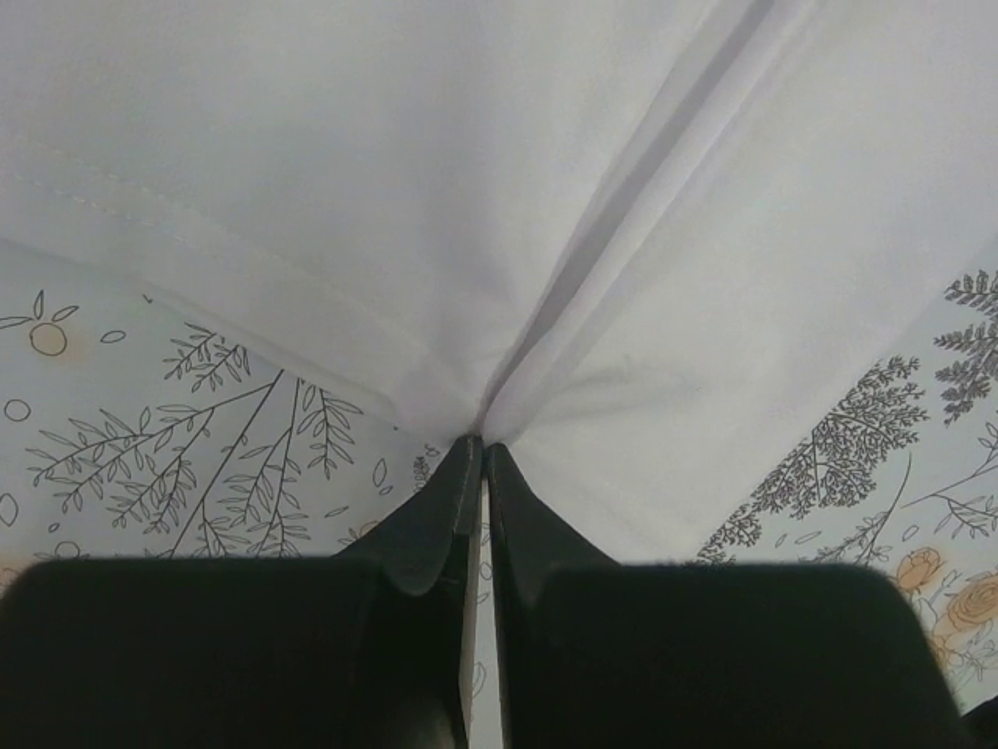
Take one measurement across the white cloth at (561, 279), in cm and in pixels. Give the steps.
Actual span ≈ 20.9 cm
Opposite edges: (133, 279), (948, 279)
Span in pixels = 948 - 133 = 815 px
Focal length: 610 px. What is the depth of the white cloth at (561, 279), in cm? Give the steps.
Distance = focal length * actual span / span in pixels = 610 * 20.9 / 815 = 15.6 cm
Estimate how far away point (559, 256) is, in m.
0.146
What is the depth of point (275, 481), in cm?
16.8
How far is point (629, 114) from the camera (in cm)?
13.5
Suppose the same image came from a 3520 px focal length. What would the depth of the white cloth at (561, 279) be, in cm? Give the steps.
Distance = focal length * actual span / span in pixels = 3520 * 20.9 / 815 = 90.3 cm
